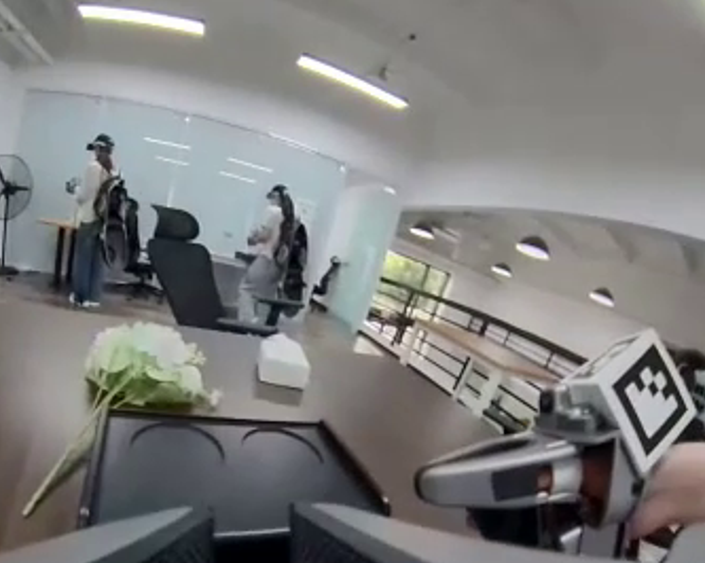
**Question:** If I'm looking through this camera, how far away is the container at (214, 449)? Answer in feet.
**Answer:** Approx. 0.8 ft.

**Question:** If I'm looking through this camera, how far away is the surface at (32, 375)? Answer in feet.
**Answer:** Approx. 0.9 ft.

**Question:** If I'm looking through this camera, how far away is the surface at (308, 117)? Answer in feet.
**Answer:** Approx. 13.6 ft.

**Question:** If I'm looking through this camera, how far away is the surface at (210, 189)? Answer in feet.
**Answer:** Approx. 12.0 ft.

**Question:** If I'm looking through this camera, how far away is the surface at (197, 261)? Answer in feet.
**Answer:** Approx. 5.0 ft.

